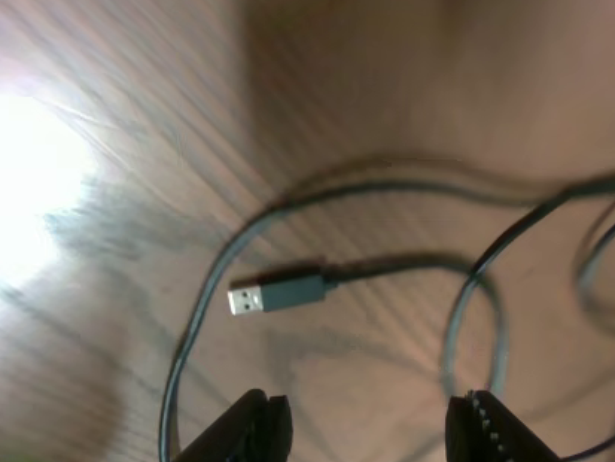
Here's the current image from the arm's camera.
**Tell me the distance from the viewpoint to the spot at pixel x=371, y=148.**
18.9 centimetres or so.

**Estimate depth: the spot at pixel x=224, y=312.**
Looks like 20.4 centimetres.

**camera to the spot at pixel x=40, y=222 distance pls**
It's roughly 17.5 centimetres from the lens.

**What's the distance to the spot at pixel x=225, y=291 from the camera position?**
Approximately 20.0 centimetres.

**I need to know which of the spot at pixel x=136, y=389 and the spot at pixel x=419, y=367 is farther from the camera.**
The farther one is the spot at pixel x=419, y=367.

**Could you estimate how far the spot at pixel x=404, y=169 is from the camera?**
Estimated at 19.5 centimetres.

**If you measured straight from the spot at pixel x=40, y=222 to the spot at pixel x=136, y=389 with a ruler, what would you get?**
Somewhere around 7.9 centimetres.

